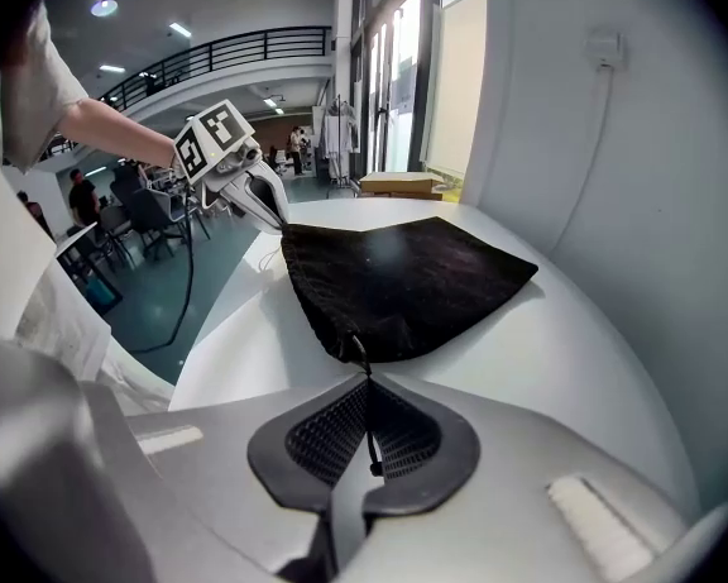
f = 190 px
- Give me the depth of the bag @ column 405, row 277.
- 247 millimetres
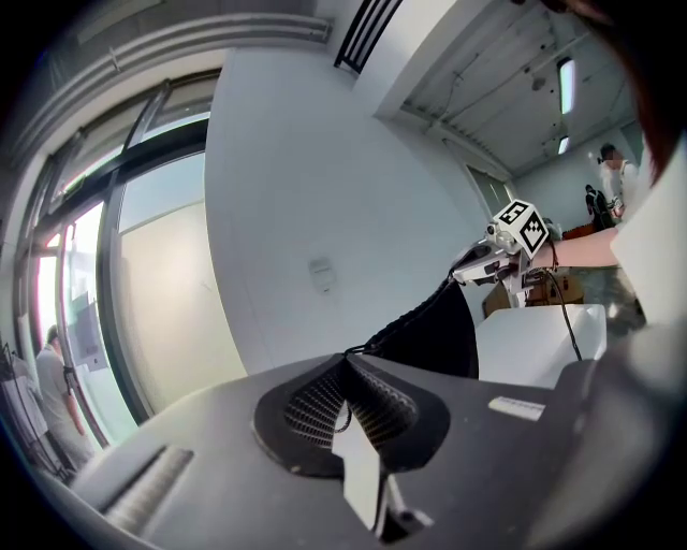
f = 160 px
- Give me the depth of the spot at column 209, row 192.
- 513 millimetres
